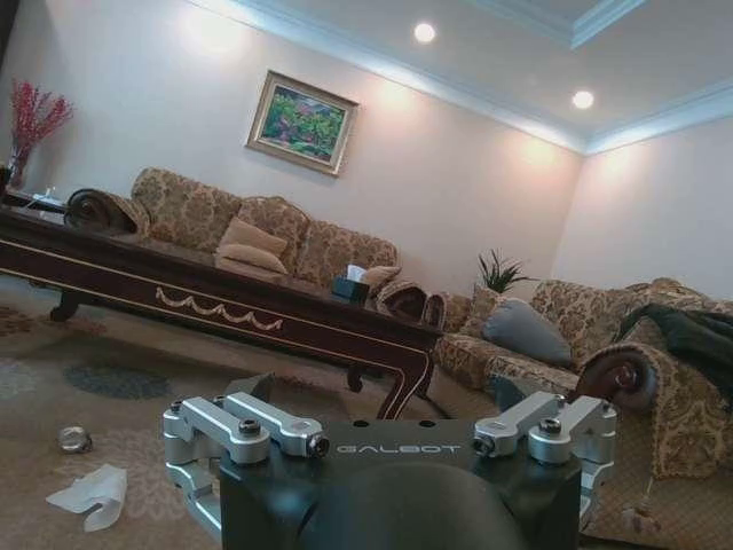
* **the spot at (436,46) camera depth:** 12.0 ft
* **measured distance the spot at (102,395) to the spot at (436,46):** 11.5 ft
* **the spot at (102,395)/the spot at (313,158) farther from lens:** the spot at (313,158)
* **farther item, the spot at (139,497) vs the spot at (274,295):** the spot at (274,295)
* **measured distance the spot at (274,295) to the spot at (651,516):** 4.6 ft
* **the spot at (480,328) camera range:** 8.8 ft
